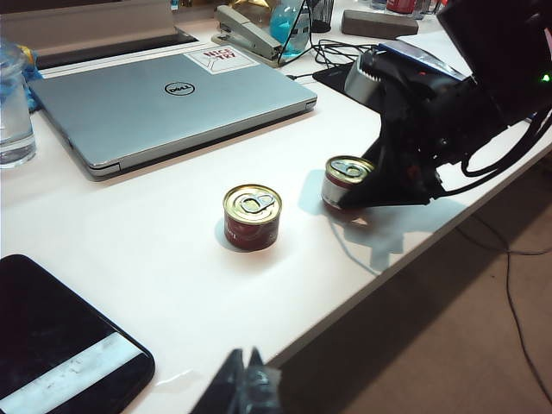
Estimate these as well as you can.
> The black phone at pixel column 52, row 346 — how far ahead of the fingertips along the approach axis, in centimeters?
It's 12.4 cm.
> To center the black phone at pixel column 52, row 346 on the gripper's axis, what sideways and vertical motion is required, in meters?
It's 0.150 m to the left and 0.134 m down.
